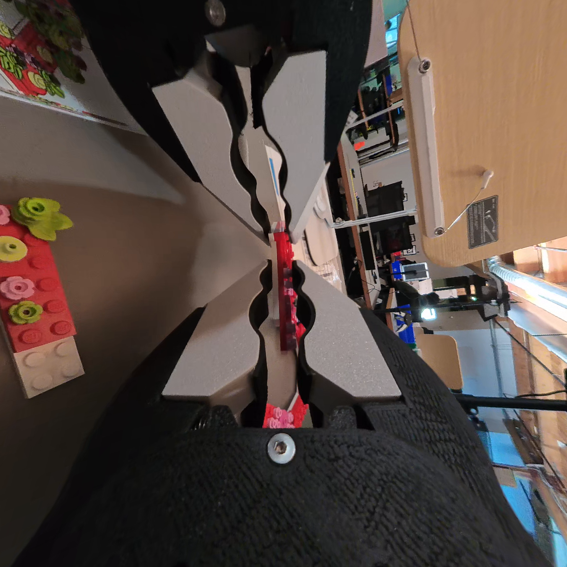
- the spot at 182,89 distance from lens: 3.5 inches
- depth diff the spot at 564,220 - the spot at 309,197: 8.2 inches
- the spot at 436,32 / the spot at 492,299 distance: 56.9 inches
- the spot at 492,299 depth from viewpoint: 50.3 inches
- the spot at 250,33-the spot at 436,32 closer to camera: The spot at 250,33
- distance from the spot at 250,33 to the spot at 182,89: 1.2 inches
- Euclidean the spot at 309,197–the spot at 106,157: 4.0 inches
